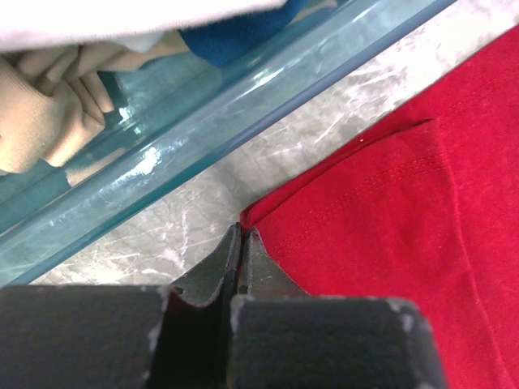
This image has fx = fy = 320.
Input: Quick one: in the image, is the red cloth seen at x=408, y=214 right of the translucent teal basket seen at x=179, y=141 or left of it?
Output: right
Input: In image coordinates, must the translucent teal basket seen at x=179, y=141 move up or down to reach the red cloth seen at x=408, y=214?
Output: down
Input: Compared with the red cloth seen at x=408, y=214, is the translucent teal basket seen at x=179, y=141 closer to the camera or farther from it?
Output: closer
